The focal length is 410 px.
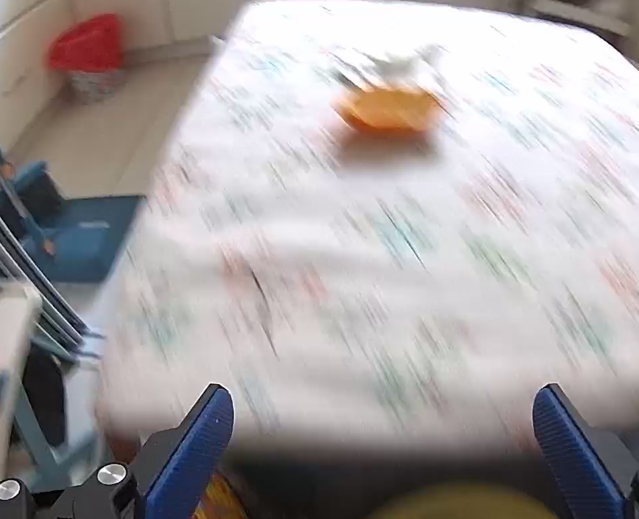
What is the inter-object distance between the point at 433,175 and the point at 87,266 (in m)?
0.71

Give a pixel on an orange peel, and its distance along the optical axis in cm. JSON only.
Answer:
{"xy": [388, 107], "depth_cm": 25.6}

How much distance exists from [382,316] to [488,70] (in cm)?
29.0

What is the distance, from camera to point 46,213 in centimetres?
68.4

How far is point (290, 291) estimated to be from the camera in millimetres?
189

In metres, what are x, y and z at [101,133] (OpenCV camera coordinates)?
(-0.660, -0.373, 1.070)

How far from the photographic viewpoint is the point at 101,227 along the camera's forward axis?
0.75 meters

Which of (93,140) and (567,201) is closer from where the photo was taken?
(567,201)

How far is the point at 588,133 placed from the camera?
276 millimetres

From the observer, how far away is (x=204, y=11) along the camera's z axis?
3.888 feet

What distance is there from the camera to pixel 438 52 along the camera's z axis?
36.0 cm

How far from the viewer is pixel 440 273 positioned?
0.19 metres

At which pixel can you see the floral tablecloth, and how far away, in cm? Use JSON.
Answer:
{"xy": [450, 256], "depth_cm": 20.0}

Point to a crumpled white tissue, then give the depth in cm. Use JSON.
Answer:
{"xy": [398, 62], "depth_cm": 33.8}

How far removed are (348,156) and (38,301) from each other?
0.984 feet

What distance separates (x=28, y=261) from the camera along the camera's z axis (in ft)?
1.70

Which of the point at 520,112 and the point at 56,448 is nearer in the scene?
the point at 520,112

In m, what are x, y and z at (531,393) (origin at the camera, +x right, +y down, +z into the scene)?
(0.088, 0.057, 0.150)

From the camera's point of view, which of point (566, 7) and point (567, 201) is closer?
point (567, 201)

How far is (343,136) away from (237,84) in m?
0.12
